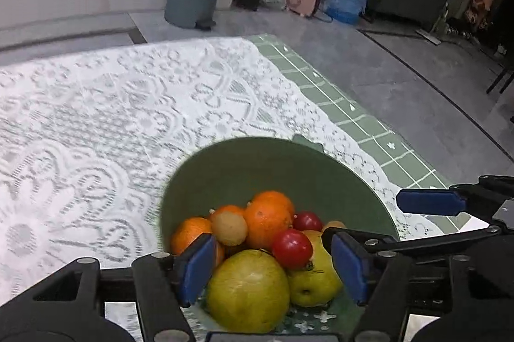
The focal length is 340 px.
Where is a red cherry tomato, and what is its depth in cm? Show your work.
Position in the image: (290, 246)
Edge pixels: (277, 234), (306, 264)
Size in pixels = sqrt((306 - 277)^2 + (264 - 234)^2) = 42 px
Real size: about 3.2 cm
Distance from the camera = focal length * real size / size in pixels = 340 * 3.2 / 42 = 25.9 cm
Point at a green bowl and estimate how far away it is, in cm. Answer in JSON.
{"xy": [227, 172], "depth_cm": 30.5}
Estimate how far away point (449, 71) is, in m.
2.432
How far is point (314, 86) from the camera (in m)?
0.600
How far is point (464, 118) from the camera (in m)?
1.848
